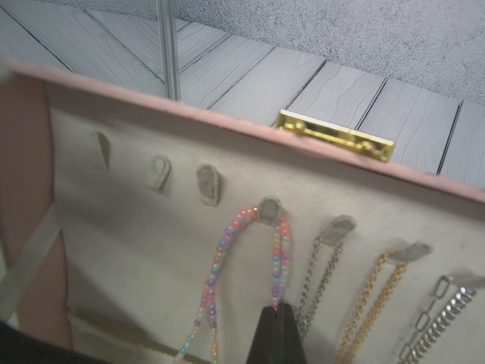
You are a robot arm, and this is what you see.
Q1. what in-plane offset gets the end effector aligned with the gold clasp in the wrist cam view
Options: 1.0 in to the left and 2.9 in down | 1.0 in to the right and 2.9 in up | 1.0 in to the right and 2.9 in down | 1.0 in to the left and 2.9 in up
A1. 1.0 in to the right and 2.9 in up

